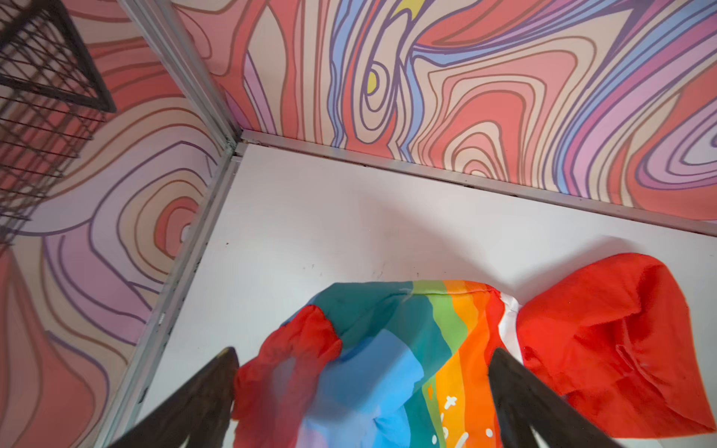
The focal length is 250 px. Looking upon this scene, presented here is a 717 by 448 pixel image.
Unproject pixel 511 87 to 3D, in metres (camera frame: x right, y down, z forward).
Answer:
(0.197, -0.161, 0.324)

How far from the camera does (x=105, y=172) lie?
0.299 metres

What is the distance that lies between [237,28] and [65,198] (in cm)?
26.7

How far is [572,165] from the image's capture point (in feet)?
1.352

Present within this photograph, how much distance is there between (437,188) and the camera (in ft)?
1.462

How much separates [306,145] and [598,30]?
16.41 inches

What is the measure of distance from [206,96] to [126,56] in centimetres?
11.1

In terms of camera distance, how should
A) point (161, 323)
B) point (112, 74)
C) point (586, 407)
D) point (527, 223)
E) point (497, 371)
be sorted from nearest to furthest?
point (497, 371)
point (112, 74)
point (586, 407)
point (161, 323)
point (527, 223)

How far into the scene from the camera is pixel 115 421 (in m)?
0.347

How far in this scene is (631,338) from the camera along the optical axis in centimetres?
34.3

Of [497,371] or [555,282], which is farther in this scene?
[555,282]

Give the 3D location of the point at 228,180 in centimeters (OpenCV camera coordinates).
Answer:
(-23.7, -6.7, 45.6)

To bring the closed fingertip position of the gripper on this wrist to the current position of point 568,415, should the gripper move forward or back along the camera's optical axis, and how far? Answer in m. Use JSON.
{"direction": "back", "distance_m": 0.032}

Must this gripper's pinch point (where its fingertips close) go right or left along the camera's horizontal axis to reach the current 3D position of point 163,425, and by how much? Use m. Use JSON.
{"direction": "left", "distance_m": 0.048}

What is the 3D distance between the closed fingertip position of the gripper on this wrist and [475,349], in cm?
31.0

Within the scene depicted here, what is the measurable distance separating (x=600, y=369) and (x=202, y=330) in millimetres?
546

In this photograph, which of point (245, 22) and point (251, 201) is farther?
point (251, 201)

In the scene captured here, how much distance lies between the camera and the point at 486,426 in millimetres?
312

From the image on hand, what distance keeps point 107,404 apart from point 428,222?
535 mm

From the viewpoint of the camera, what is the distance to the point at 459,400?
32.5 cm

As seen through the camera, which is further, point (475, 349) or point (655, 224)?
point (655, 224)

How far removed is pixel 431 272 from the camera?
39.3 cm

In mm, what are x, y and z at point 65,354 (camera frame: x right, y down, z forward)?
(-342, 147, 291)

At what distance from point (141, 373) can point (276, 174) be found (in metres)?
0.336

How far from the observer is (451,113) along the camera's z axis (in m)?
0.374

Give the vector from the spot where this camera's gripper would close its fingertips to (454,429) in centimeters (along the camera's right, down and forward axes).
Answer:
(12.1, 19.8, 22.2)

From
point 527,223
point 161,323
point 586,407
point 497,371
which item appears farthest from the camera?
point 527,223
